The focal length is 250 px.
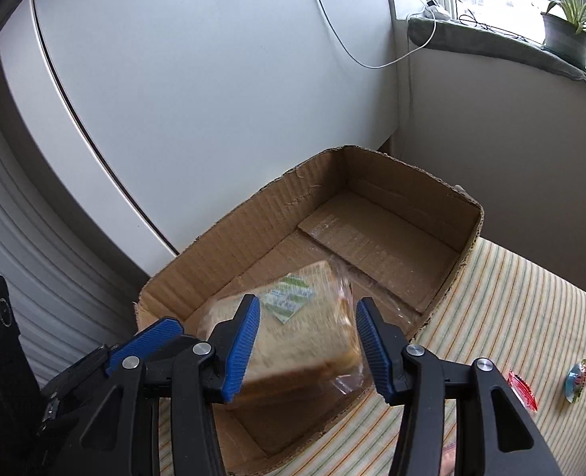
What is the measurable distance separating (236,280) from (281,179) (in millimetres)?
106

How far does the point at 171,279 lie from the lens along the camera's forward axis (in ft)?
0.651

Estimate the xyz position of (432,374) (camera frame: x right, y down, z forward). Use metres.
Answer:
(0.043, 0.042, 0.059)

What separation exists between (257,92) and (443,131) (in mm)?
499

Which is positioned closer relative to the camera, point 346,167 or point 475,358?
point 475,358

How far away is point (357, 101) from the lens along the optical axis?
0.408 metres

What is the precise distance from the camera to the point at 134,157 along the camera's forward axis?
0.606 feet

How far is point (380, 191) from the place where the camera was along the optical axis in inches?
9.67

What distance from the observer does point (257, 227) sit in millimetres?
235

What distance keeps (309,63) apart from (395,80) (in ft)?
1.093

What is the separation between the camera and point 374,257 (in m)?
0.218

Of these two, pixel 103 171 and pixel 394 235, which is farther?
pixel 394 235

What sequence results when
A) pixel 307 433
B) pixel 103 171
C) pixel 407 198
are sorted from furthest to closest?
pixel 407 198 > pixel 103 171 > pixel 307 433

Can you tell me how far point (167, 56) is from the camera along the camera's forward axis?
160mm

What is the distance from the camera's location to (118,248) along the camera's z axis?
0.197m

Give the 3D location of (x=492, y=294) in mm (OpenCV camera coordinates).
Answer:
(177, 51, 163)

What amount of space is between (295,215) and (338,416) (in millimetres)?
195

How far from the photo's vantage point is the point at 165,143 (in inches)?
8.05

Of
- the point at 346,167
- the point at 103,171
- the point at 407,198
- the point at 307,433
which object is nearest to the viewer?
the point at 307,433

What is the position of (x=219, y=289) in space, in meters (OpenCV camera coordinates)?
(-0.073, 0.051, 0.234)

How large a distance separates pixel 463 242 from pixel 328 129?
290 mm

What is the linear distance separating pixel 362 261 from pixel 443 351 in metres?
0.108
